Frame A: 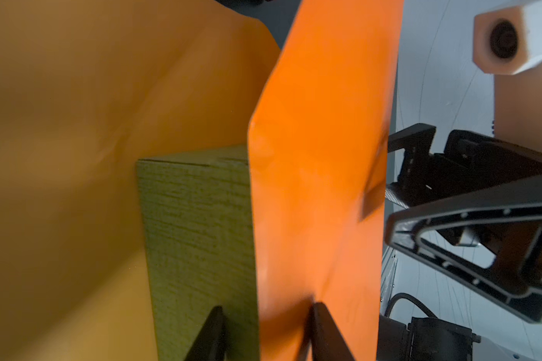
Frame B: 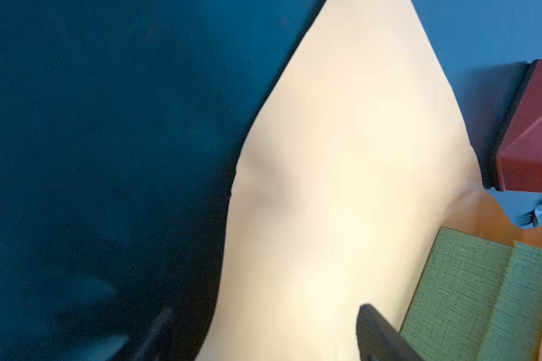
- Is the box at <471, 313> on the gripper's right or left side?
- right
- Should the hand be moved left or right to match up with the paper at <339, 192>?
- right
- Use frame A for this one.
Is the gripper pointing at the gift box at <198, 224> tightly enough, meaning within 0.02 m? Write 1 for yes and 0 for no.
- 0
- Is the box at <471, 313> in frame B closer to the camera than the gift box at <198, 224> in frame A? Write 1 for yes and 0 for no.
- 0
